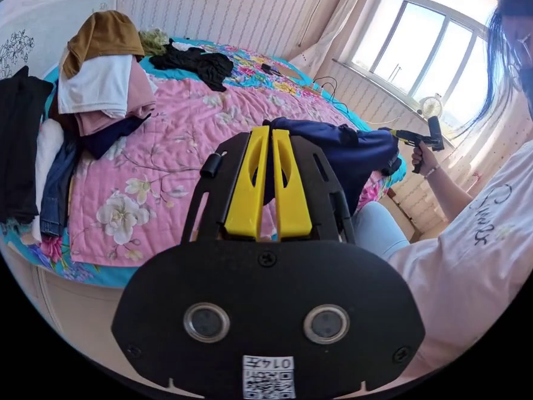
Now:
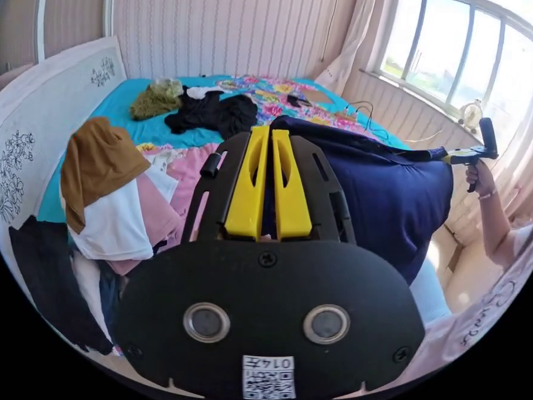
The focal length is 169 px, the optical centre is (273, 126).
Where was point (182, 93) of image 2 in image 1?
[168, 43]
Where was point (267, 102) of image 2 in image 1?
[243, 65]
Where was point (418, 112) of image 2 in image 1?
[380, 100]
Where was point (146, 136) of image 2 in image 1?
hidden
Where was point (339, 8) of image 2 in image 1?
[323, 2]
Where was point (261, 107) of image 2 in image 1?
[237, 67]
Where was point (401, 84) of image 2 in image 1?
[368, 76]
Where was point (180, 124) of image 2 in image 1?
[163, 62]
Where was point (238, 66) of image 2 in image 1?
[221, 35]
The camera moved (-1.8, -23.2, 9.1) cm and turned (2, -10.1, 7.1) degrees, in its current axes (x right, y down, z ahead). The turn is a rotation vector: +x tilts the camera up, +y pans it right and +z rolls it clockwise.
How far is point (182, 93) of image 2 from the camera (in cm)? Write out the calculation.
Match in image 1: (168, 43)
Lens distortion: too large to triangulate
Estimated depth ≈ 97.6 cm
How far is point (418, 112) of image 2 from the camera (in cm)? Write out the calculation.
Match in image 1: (380, 100)
Lens distortion: too large to triangulate
Estimated depth ≈ 119.2 cm
